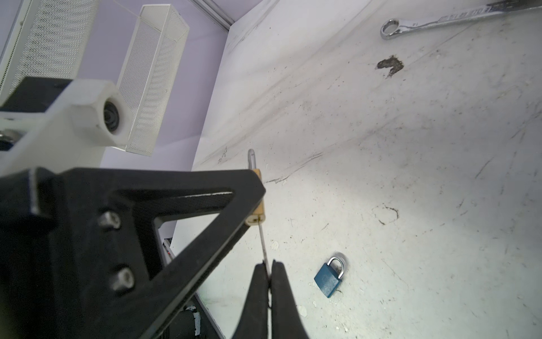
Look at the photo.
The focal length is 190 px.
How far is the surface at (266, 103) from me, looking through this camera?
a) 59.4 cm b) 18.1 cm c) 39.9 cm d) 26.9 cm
c) 39.9 cm
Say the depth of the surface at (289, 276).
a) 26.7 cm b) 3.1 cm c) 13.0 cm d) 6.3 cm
a) 26.7 cm
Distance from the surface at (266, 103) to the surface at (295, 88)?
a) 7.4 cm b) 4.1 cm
a) 7.4 cm
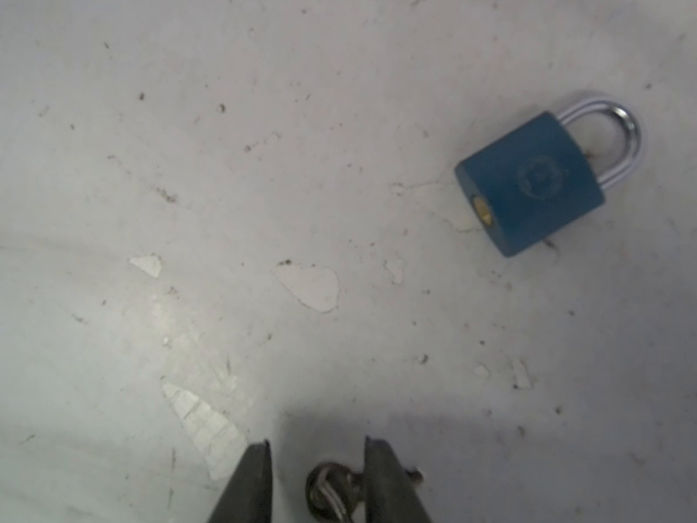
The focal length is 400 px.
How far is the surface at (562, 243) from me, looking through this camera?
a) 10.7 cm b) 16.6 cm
a) 10.7 cm
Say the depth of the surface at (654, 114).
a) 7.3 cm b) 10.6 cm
b) 10.6 cm
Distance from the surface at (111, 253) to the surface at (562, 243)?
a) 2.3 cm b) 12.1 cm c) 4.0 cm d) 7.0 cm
b) 12.1 cm
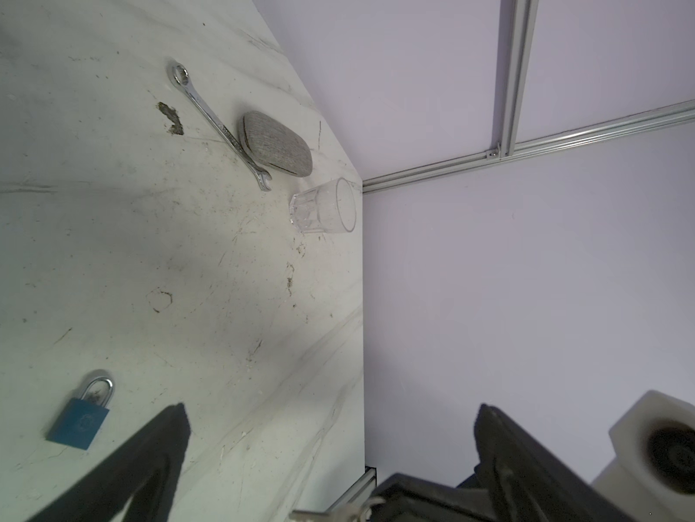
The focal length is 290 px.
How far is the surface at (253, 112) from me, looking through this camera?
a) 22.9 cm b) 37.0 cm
b) 37.0 cm
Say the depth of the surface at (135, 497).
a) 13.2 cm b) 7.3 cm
b) 7.3 cm
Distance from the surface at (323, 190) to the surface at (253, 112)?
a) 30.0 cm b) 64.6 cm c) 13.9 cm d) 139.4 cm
c) 13.9 cm
